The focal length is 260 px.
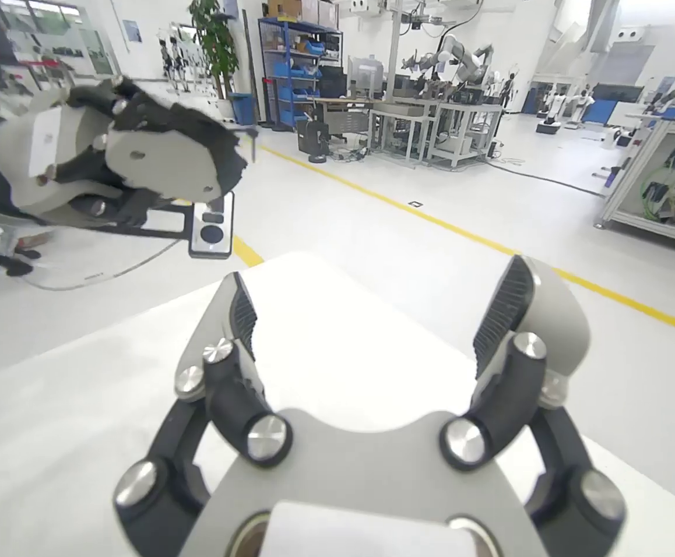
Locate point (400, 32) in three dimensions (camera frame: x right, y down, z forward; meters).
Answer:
(0.978, -3.798, 3.571)

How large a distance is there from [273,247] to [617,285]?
7.558 feet

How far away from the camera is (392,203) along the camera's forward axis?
247.0 cm

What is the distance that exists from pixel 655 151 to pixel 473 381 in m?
2.91

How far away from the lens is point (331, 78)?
12.515 ft

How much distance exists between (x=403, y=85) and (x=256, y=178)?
2.79m

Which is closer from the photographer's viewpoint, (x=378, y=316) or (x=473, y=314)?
(x=378, y=316)

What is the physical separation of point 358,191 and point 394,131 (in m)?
1.93

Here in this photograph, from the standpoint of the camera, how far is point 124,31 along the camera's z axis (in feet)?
15.52

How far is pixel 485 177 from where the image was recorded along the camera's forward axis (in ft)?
10.27

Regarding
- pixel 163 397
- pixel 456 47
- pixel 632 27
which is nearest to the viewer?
pixel 163 397

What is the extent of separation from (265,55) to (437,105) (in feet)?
9.98

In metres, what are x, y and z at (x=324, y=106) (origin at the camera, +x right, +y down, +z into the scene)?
(-0.170, -2.443, 3.492)

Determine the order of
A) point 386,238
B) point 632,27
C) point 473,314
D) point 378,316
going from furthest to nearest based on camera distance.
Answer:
point 632,27 > point 386,238 > point 473,314 > point 378,316

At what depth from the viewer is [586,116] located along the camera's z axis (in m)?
4.69

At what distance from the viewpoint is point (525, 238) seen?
197.2 centimetres

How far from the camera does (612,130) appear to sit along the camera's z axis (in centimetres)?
440.6

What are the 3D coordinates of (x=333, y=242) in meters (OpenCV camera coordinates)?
(-0.016, -0.274, 1.921)

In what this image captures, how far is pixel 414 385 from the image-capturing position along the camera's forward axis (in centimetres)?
37.8

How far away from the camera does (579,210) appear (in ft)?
7.80

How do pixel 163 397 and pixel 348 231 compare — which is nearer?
pixel 163 397

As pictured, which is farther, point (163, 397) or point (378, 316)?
point (378, 316)

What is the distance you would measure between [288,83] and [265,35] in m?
0.75
